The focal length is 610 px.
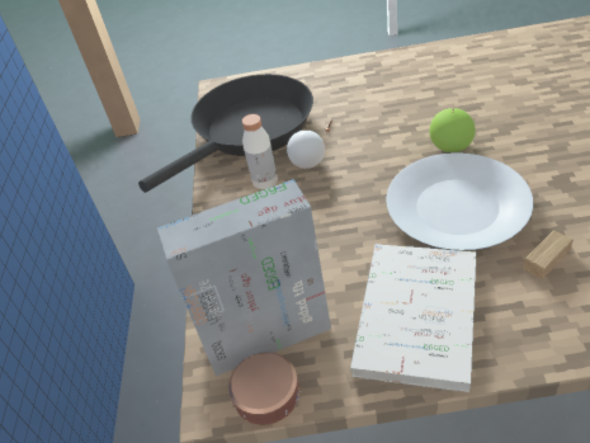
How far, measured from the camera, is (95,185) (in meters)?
2.196

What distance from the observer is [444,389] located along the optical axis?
0.745m

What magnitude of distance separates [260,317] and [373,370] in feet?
0.505

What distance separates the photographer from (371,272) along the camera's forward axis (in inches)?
34.13

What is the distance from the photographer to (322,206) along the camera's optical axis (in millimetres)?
1010

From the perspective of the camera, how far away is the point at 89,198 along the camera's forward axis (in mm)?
1565

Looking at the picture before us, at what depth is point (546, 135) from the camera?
3.478 feet

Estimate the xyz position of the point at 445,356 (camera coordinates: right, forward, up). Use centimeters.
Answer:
(18.7, 75.4, -16.7)

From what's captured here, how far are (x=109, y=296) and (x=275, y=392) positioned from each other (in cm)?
97.8

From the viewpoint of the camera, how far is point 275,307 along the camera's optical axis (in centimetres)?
76.1

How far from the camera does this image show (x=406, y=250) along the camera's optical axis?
2.908ft

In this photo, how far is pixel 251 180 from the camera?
1084mm

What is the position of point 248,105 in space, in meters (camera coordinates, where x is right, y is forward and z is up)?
(-0.097, 1.253, 0.238)

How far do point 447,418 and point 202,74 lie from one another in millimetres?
1843

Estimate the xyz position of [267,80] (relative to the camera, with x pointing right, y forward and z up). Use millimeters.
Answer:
(-58, 1255, 291)

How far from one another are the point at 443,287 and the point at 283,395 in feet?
0.869

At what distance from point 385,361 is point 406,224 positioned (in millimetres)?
247

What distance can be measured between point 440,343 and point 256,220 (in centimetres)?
29.1
